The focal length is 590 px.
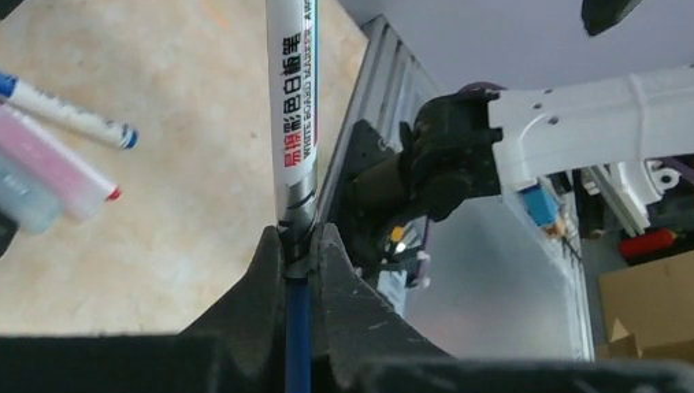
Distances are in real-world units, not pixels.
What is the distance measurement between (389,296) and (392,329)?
0.484 meters

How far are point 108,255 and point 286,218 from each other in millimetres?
245

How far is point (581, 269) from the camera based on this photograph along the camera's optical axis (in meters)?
1.060

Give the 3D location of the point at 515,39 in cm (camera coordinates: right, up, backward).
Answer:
(21.5, 20.3, -76.8)

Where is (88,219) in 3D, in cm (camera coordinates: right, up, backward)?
(-15.3, -1.4, -33.9)

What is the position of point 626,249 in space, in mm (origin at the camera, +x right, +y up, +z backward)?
(1816, -344, -4019)

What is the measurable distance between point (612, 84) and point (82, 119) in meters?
0.375

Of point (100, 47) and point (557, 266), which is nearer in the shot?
point (100, 47)

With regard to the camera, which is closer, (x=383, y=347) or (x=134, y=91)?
(x=383, y=347)

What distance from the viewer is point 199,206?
1.355 ft

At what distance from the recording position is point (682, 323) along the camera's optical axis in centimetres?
340.6

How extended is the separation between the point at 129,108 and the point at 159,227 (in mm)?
85

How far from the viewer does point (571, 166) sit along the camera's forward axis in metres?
0.463

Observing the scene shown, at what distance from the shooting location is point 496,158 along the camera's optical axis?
463 mm

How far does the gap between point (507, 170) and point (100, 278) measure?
305 millimetres

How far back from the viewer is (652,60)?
0.751m

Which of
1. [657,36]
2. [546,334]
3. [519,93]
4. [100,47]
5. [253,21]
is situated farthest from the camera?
[546,334]

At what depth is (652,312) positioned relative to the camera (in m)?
3.500

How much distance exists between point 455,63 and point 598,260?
342.8cm

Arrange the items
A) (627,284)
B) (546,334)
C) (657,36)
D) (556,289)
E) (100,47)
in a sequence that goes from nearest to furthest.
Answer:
(100,47), (657,36), (546,334), (556,289), (627,284)

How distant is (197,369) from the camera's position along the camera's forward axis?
0.114 ft

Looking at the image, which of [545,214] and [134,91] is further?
[545,214]

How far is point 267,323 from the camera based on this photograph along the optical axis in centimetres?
8.7
